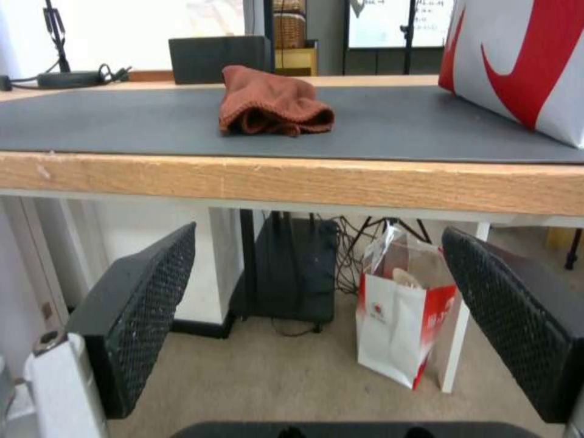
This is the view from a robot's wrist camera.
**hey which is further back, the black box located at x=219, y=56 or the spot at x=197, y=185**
Checking the black box located at x=219, y=56 against the spot at x=197, y=185, the farther from the camera turns out to be the black box located at x=219, y=56.

